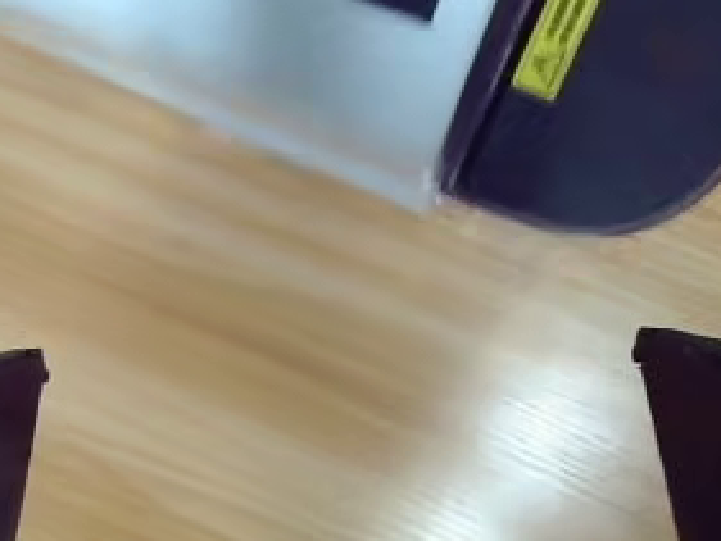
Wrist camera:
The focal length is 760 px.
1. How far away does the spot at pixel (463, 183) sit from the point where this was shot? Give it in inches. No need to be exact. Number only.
9
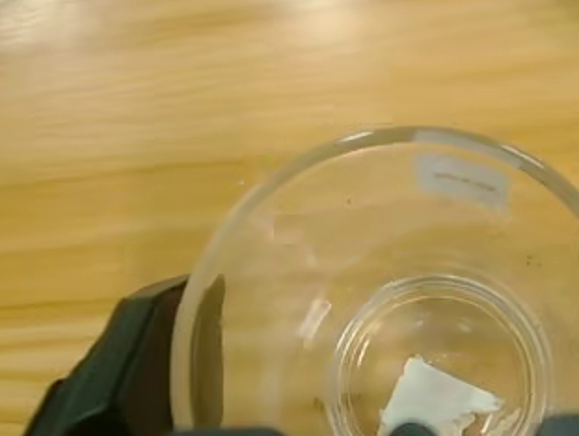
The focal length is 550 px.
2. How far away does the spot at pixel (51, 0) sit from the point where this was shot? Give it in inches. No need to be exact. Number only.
10
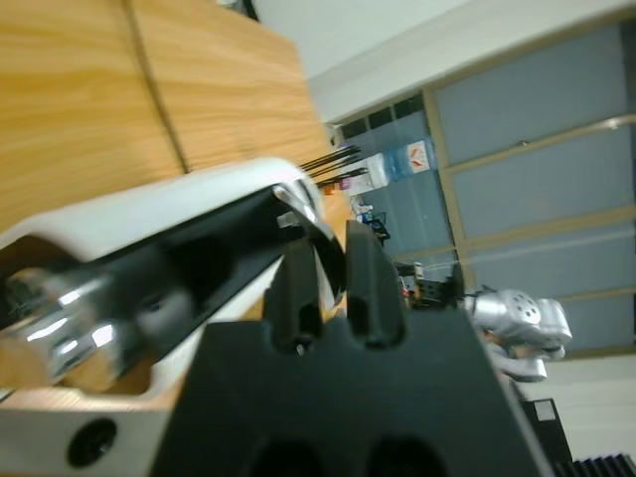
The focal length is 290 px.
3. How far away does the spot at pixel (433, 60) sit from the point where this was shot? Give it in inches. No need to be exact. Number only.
84
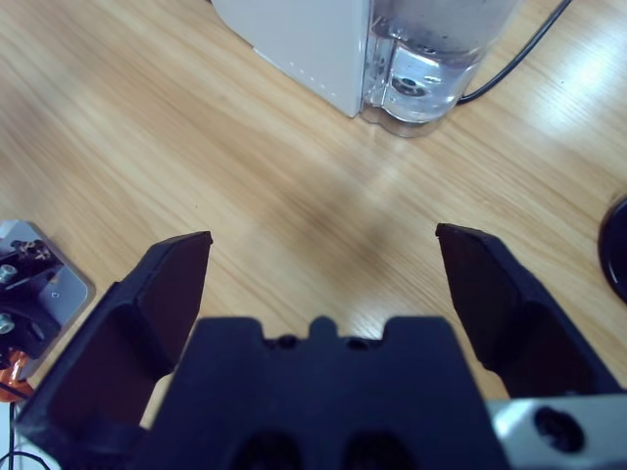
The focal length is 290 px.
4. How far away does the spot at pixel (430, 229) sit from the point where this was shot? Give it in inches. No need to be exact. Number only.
10
